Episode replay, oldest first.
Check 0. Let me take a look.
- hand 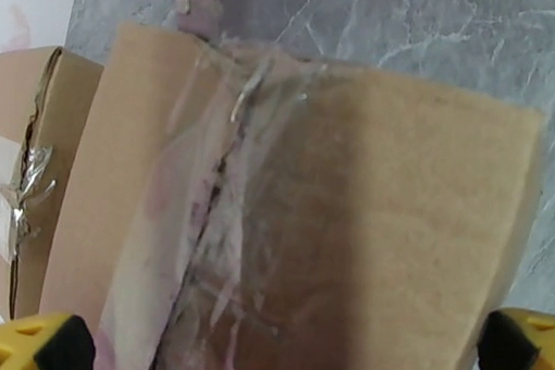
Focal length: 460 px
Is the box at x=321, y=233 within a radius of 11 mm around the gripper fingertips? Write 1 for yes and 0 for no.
0
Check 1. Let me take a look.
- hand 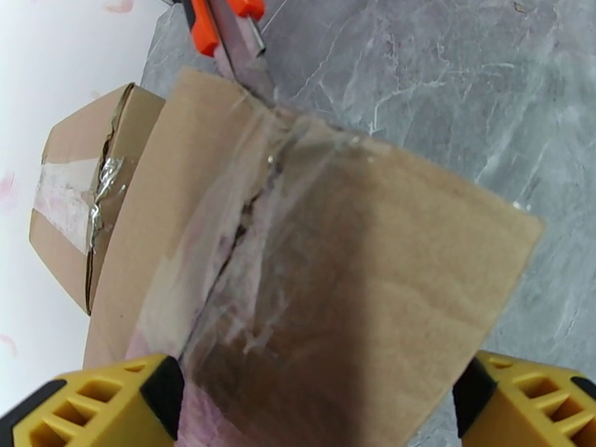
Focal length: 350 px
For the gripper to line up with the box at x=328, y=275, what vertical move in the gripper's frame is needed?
up: 34 mm
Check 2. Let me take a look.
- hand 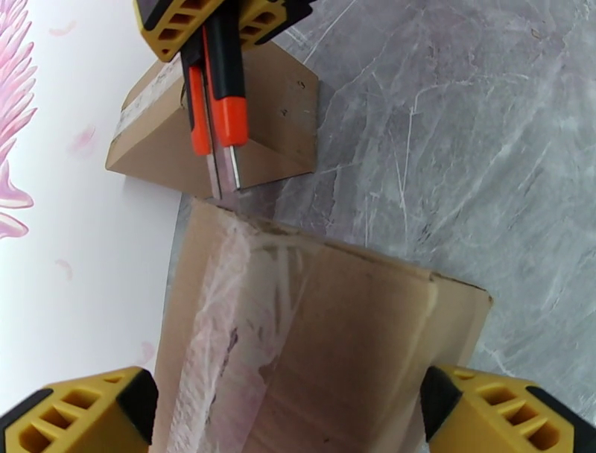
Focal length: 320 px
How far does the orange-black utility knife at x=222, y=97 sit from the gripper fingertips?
about 109 mm
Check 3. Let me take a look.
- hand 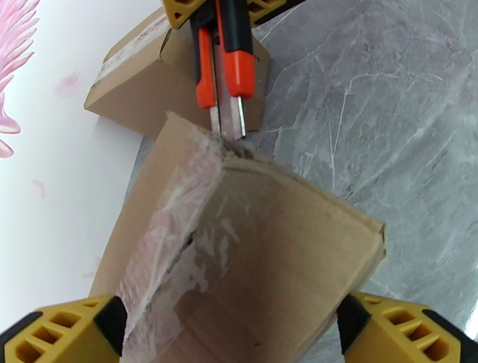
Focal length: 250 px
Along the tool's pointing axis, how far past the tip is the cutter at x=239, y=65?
about 50 mm
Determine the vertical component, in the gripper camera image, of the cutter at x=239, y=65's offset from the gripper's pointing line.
up: 85 mm
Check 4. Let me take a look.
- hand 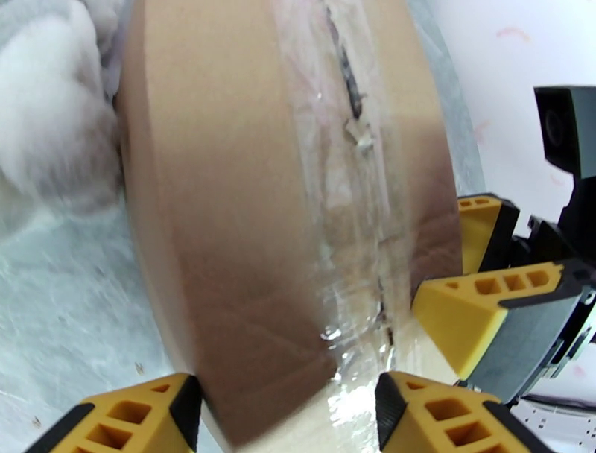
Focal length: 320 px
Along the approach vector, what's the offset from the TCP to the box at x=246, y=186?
about 19 mm
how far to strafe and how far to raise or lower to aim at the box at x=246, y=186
left: 14 mm, up: 58 mm
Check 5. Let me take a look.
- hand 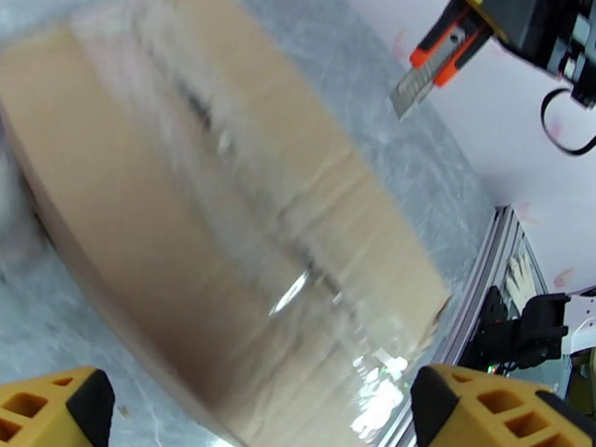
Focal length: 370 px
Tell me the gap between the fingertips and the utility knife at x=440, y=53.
about 211 mm
